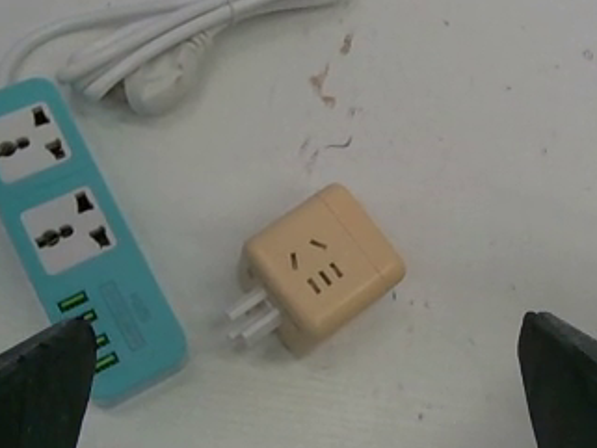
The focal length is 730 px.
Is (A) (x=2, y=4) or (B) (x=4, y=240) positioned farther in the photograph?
(A) (x=2, y=4)

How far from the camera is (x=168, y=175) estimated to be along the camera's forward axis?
0.39 meters

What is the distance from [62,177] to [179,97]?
0.09 m

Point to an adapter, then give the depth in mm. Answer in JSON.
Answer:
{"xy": [320, 270], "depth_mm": 323}

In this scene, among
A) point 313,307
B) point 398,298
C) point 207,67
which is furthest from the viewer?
point 207,67

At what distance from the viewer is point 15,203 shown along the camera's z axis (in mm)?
340

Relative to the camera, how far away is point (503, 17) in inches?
18.02

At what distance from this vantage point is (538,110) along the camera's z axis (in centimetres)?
43.8

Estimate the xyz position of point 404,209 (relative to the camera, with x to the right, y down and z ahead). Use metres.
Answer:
(0.060, -0.008, 0.403)

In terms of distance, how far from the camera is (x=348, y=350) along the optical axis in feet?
1.22

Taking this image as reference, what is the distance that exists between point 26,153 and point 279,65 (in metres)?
0.15

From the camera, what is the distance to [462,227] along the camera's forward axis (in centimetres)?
40.4

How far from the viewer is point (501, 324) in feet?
1.28

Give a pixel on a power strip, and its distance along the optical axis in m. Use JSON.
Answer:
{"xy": [73, 235], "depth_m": 0.340}

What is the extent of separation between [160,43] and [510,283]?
227mm

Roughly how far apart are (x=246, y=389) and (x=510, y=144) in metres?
0.21

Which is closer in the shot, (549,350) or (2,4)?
(549,350)

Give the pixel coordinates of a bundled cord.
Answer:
(190, 34)

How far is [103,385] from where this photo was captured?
320 millimetres

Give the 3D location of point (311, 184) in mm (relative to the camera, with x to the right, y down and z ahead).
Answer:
(8, -22, 399)
